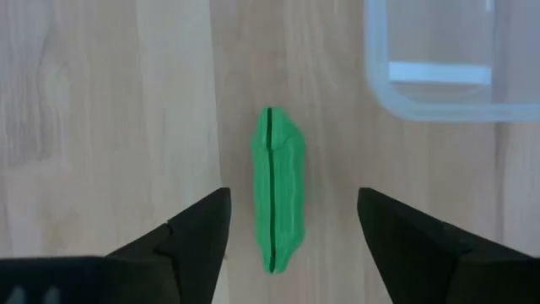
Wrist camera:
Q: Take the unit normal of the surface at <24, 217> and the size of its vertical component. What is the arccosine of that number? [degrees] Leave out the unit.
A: 0
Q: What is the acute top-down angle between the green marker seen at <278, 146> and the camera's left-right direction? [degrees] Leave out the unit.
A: 90
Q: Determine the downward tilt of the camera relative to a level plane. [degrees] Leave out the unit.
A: 88
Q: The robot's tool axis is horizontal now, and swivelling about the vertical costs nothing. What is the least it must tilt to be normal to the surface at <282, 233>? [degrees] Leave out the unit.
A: 85
